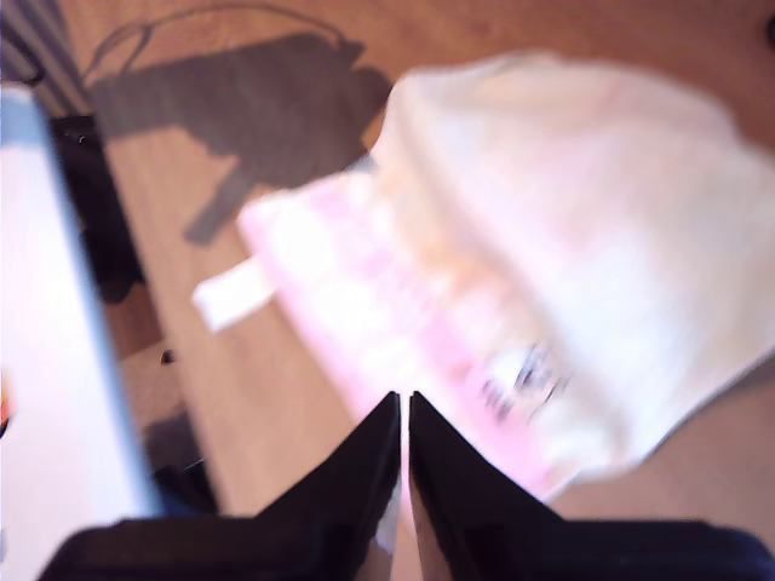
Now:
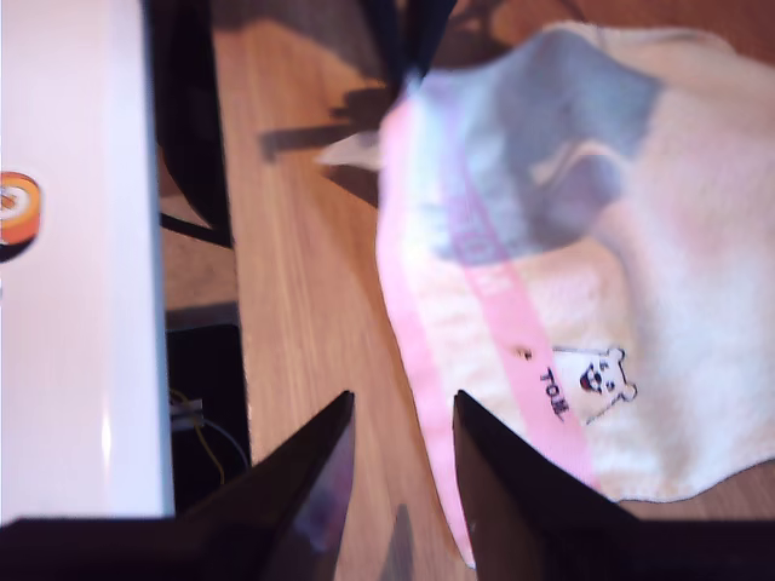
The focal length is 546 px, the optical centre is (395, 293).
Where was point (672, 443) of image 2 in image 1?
[612, 417]
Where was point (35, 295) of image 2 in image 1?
[24, 469]
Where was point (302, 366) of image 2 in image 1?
[262, 456]
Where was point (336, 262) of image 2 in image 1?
[271, 354]
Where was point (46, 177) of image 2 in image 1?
[13, 365]
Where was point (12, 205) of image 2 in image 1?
out of view
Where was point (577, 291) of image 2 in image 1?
[488, 308]
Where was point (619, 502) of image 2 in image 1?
[576, 488]
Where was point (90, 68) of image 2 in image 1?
[31, 261]
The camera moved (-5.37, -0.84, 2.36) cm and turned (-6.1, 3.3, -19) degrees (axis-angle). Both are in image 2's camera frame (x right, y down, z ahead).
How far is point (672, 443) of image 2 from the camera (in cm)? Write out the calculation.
In image 1: (612, 417)
Lens distortion: small
Corrected for the turn = (612, 417) rotated by (6.1, -3.3, 19) degrees = (532, 412)
Shift in x = 532 − 672 = -140 px
Pixels from centre = 532 − 395 = 137 px
Depth = (focal length × move right − pixels from centre × move ahead) / shift = (546 × (-5.37) − 137 × 2.36) / (-140) = (-2932.02 − 323.32) / (-140) = -3255.34 / (-140) = 23.3 cm
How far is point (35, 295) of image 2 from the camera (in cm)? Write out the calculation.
In image 1: (24, 469)
Lens distortion: small
Corrected for the turn = (24, 469) rotated by (6.1, -3.3, 19) degrees = (-46, 277)
Shift in x = -46 − 35 = -81 px
Pixels from centre = -46 − 395 = -441 px
Depth = (focal length × move right − pixels from centre × move ahead) / shift = (546 × (-5.37) − (-441) × 2.36) / (-81) = (-2932.02 − (-1040.76)) / (-81) = -1891.26 / (-81) = 23.3 cm
